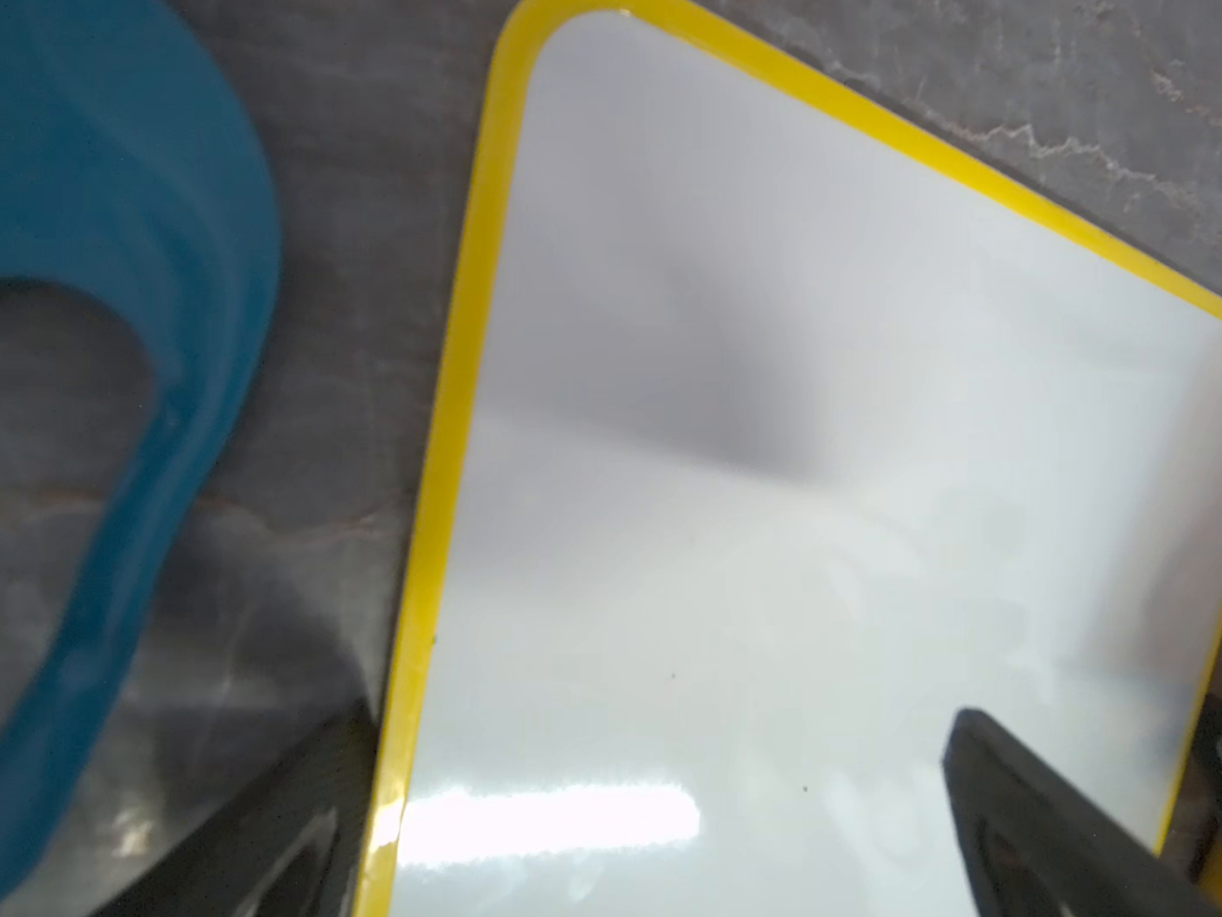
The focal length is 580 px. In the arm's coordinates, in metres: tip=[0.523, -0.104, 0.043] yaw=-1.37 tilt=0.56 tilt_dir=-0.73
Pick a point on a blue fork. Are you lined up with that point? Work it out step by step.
Blue fork: pixel (33, 268)
Spot straight below the gripper: (598, 683)
Offset right in the image ≈ -0.072 m
Offset up in the image ≈ 0.070 m
Image right, in the arm's axes = (cos(yaw), sin(yaw)) = (cos(-1.37), sin(-1.37)) = (0.199, -0.980)
Image up, in the arm's axes = (-sin(yaw), cos(yaw)) = (0.980, 0.199)
Move = offset right × image right + offset up × image up = -0.072 × (0.199, -0.980) + 0.070 × (0.980, 0.199) = (0.054, 0.084) m
Target = tip + move = (0.523, -0.104) + (0.054, 0.084) = (0.577, -0.020) m
Length of the move = √(0.054² + 0.084²) = 0.100 m
Lined up (within 0.02 m)? 0.100 ≥ 0.02, so no
